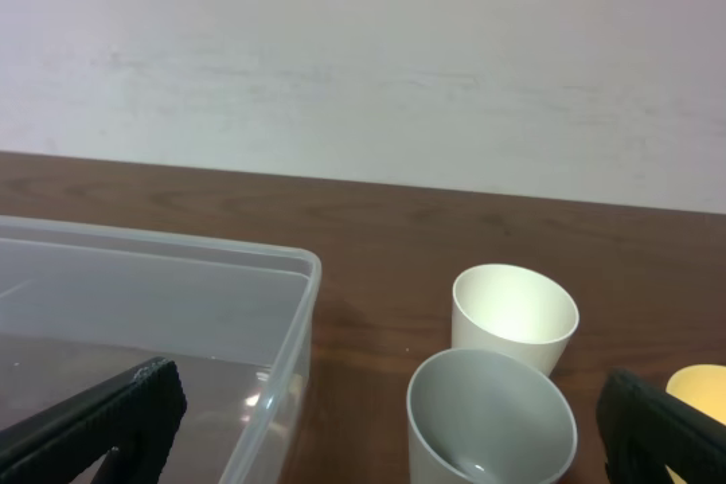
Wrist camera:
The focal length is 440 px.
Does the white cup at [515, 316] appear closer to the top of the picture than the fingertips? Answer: yes
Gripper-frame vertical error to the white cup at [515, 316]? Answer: 4.1 in down
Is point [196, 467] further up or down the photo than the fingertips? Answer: down
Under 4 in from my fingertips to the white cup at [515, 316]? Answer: no
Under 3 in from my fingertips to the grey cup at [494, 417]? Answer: no
